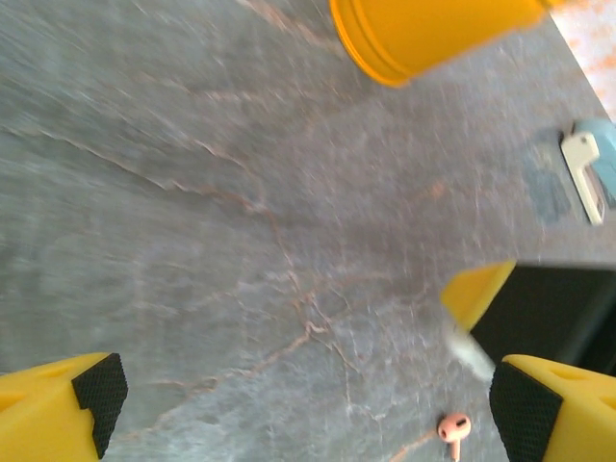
How far is pixel (608, 241) from where the picture was taken? Answer in a sentence.
Answer: That's 57.7 cm.
How far is pixel (555, 299) from where the picture was taken? Answer in a sentence.
Answer: That's 13.5 cm.
How far is pixel (45, 318) from where the picture was taken? Answer in a sentence.
Answer: That's 12.3 cm.
How far is pixel (601, 37) from where the picture was taken? Answer in a sentence.
Answer: That's 55.7 cm.
How far is pixel (447, 371) from where the picture was taken? Answer in a sentence.
Answer: That's 26.7 cm.
How far is pixel (238, 138) from where the picture was taken? Answer in a sentence.
Answer: That's 17.6 cm.
Now find how far pixel (45, 318) is from pixel (555, 299). Tell me briefly.
Answer: Looks like 17.6 cm.
depth of pixel (335, 404)
Answer in a sentence.
Answer: It's about 19.8 cm away.
